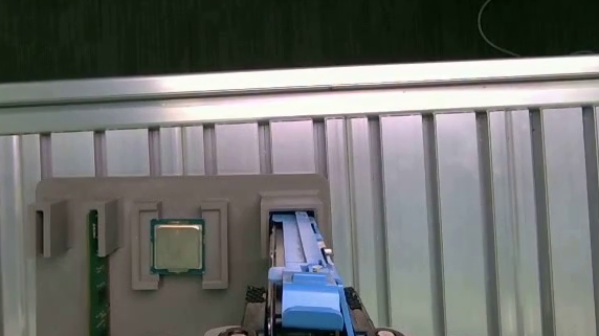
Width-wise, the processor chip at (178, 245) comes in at 35 mm.
